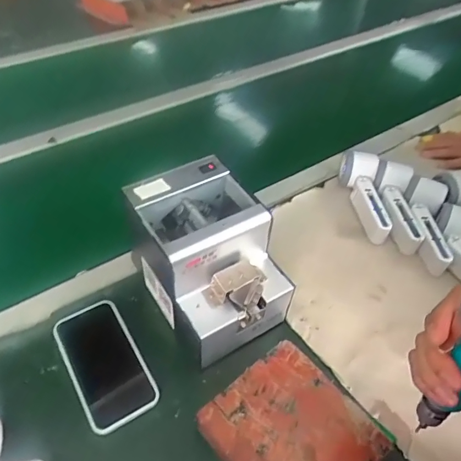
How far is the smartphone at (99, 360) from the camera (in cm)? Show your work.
Edges: (76, 311), (131, 420)
True span across the line of sight ~ 13.8 cm
Apparent span = sqrt((131 - 76)**2 + (420 - 311)**2) = 122 px
Focal length ~ 420 px
Depth = focal length * true span / apparent span = 420 * 13.8 / 122 = 47.5 cm
